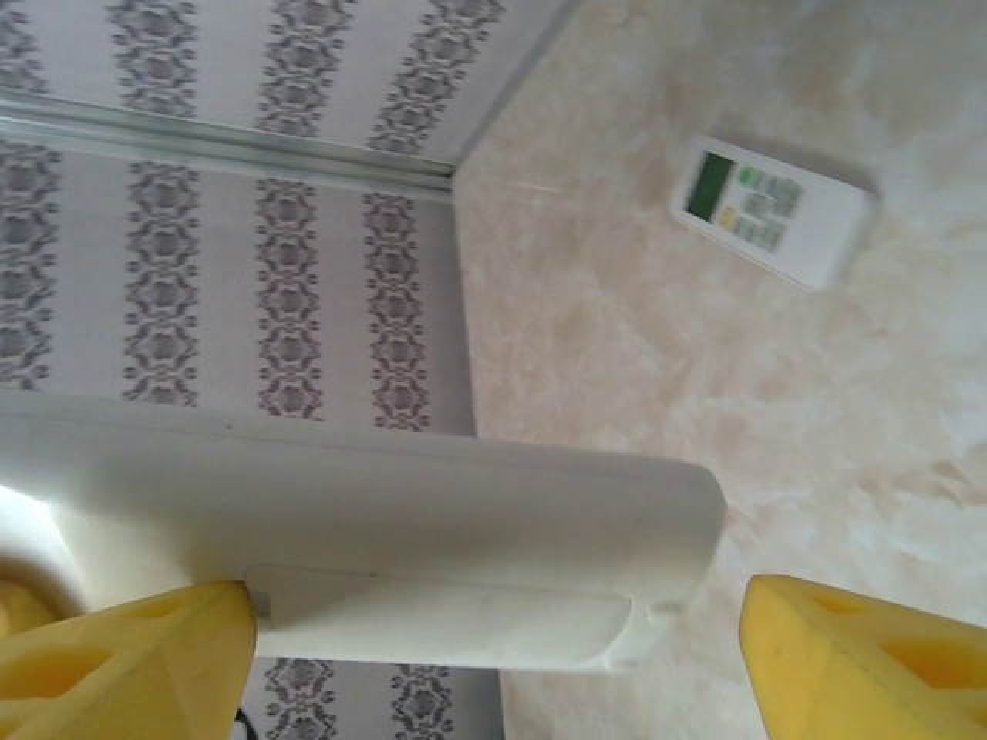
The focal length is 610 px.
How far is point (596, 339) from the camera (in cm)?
50.8
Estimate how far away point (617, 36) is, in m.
0.479
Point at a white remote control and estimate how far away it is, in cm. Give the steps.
Position in the image: (793, 219)
Edge pixels: (752, 258), (789, 165)
Size in the image = √((789 - 752)² + (258 - 165)²) = 100 px
True size ≈ 5.2 cm
Distance = focal length · true size / size in the image = 610 · 5.2 / 100 = 31.7 cm
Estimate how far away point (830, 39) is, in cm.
31.8
